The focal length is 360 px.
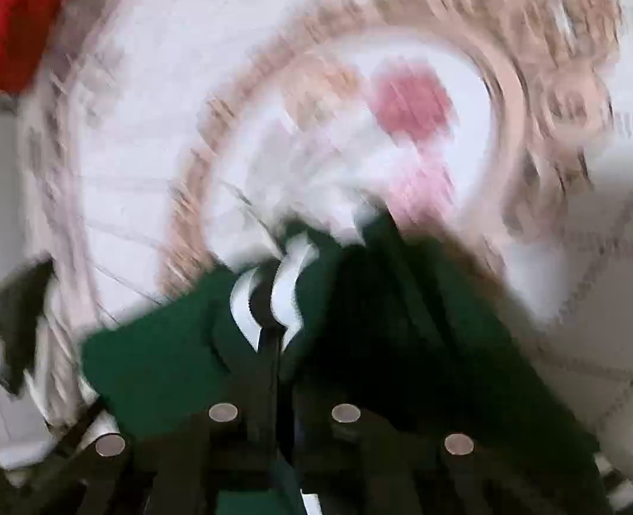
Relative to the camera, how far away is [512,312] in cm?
15.9

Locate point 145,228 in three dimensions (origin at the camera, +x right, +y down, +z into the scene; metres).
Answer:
(-0.175, -0.029, 0.346)

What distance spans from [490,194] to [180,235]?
0.250 metres

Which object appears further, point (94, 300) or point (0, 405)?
point (0, 405)

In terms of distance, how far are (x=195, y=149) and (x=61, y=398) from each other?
76.0 centimetres

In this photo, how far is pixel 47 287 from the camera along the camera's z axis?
0.695 m

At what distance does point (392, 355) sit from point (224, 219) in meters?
0.166

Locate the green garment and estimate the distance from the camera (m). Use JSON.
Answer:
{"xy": [403, 348], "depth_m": 0.157}

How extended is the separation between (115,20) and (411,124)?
0.459m

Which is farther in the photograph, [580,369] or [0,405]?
[0,405]

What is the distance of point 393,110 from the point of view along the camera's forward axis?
181mm

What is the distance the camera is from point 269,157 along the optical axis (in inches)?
9.27

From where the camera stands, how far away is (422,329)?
0.151m

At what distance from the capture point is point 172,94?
297mm

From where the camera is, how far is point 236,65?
0.245 meters

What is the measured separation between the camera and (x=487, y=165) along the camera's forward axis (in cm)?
15.7

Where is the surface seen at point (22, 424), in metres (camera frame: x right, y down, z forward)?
(-1.285, 0.769, 1.107)

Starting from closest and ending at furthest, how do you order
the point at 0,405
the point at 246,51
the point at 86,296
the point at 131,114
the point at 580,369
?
the point at 580,369 → the point at 246,51 → the point at 131,114 → the point at 86,296 → the point at 0,405
